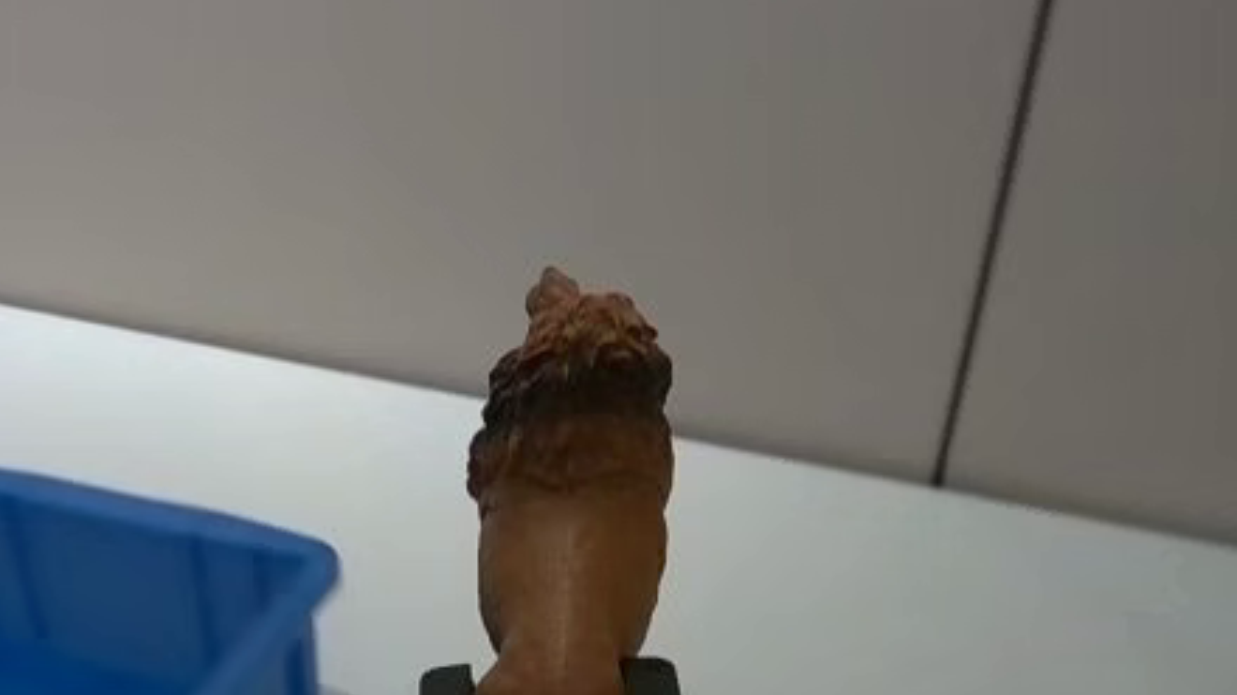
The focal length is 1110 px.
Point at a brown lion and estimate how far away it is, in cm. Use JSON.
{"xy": [574, 502], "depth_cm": 16.3}
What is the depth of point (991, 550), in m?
0.48
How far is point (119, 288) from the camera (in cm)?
65.1
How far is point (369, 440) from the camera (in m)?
0.55
